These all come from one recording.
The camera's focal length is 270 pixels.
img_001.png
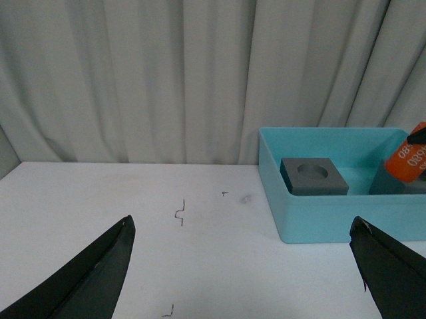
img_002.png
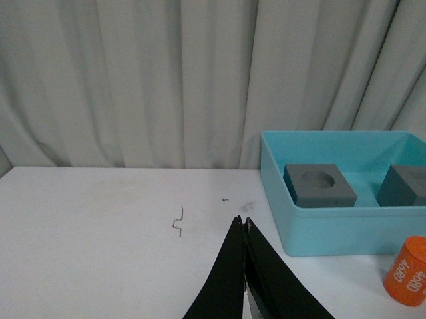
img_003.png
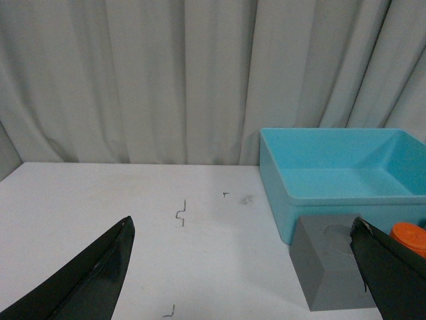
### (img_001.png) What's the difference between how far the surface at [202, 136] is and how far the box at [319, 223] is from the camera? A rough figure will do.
0.18 m.

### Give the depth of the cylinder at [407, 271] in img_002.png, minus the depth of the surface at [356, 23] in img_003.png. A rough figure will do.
-0.13 m.

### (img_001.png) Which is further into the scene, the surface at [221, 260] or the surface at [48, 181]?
The surface at [48, 181].

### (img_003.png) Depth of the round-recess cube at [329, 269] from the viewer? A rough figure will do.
0.29 m.

